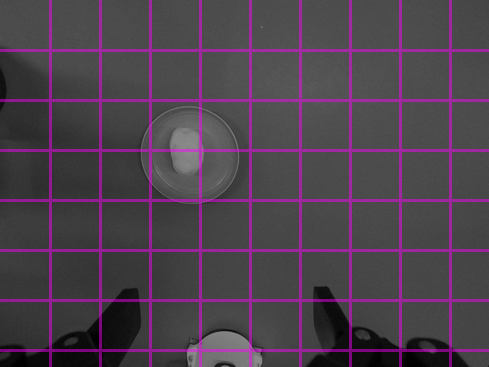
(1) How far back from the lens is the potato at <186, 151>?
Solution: 55.2 centimeters.
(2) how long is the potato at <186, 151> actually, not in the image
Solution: 9.0 centimeters.
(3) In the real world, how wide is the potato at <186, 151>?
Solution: 6.3 centimeters.
